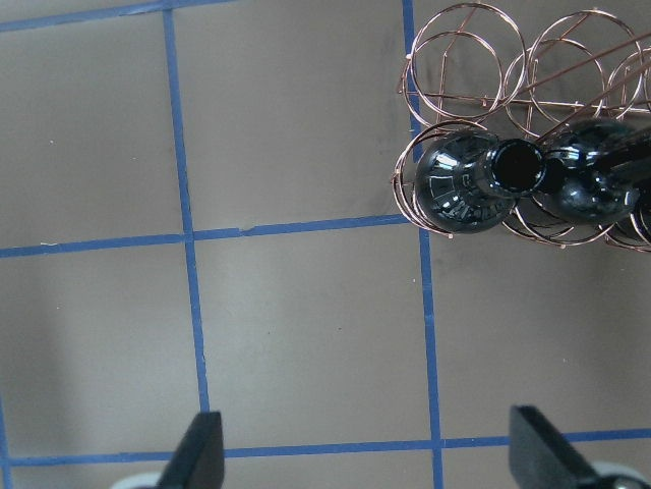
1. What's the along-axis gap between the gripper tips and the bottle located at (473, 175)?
~4.6 inches
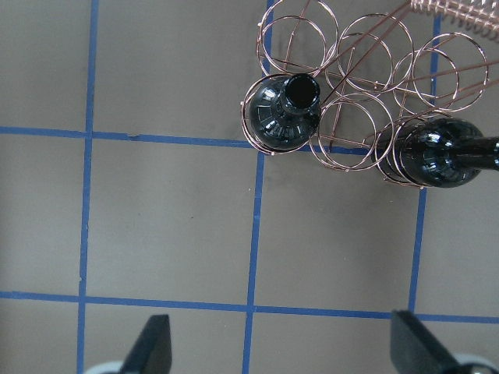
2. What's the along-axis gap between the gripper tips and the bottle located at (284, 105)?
~4.6 inches
